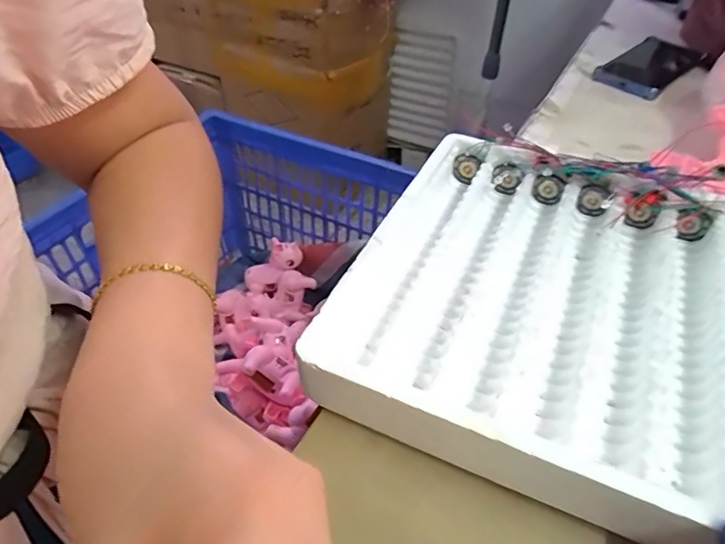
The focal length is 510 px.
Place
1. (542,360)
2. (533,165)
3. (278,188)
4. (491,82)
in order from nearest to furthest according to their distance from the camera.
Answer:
(542,360) → (533,165) → (278,188) → (491,82)

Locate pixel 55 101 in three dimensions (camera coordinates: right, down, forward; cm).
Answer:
(-13.5, -7.5, 22.8)

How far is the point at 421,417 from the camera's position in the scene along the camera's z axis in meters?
0.23

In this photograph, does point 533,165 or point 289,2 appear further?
point 289,2

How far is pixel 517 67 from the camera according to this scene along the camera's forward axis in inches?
46.64

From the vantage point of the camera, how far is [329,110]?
1342 mm

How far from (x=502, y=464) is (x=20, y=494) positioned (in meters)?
0.21

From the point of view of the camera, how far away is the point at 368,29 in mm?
1224

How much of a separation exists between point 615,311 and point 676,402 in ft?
0.22

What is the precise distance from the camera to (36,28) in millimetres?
199

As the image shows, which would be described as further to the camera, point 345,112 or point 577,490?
point 345,112

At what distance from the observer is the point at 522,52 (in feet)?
3.73

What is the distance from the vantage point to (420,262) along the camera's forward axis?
0.34 m

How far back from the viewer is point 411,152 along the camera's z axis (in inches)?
69.24

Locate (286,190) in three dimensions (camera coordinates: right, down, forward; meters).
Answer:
(-0.171, -0.186, 1.155)

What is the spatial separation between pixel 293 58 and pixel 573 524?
1275mm

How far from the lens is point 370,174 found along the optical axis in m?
1.02

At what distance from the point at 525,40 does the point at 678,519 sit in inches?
44.11

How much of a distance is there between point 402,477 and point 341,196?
0.89m

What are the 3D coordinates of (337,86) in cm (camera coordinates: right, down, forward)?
(-6.2, -47.1, 128.6)

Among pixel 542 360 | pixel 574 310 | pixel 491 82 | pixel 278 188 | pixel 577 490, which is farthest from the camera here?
pixel 491 82

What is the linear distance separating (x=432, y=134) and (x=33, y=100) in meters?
1.55

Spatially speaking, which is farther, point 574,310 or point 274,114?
point 274,114
